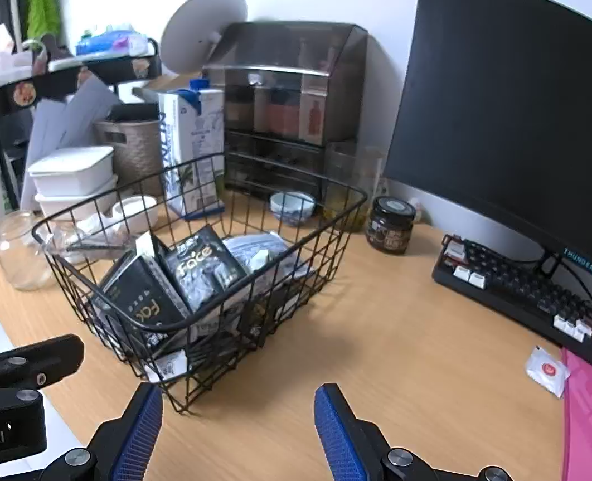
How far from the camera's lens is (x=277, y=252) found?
0.355 meters

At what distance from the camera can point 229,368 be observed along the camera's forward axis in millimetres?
280

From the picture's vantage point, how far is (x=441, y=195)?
0.378 m

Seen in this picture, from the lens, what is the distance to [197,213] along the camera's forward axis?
0.512 m

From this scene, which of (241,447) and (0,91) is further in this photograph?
(0,91)

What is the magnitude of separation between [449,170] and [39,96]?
65.0 centimetres

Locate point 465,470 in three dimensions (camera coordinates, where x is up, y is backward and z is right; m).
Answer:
(-0.174, -0.210, 0.150)

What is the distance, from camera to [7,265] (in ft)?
1.021

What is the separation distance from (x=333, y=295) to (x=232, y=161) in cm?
32.4

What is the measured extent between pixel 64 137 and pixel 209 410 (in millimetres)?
570

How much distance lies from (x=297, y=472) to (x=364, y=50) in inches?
23.60

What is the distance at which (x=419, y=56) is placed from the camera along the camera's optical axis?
0.362m

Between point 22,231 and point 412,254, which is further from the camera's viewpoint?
point 412,254

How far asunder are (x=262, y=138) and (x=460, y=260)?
0.351m

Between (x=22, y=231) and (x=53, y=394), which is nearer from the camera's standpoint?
(x=53, y=394)

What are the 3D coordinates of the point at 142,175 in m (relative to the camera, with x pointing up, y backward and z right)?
(0.123, -0.562, -0.264)

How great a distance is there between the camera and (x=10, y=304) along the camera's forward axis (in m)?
0.310

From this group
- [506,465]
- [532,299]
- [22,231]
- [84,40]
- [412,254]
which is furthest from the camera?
[84,40]

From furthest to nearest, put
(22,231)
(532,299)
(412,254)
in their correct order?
(412,254) → (532,299) → (22,231)

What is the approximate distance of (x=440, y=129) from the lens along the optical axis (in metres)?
0.366

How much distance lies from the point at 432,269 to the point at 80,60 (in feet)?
2.323

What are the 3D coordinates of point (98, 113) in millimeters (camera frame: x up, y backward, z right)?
(271, -572, -372)

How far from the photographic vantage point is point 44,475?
0.048 meters
